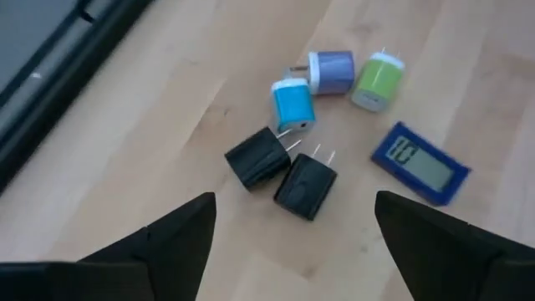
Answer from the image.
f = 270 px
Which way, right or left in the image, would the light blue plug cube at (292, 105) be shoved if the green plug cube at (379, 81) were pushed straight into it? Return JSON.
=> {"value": "left"}
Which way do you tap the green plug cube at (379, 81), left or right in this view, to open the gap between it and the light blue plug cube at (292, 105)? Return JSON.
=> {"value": "right"}
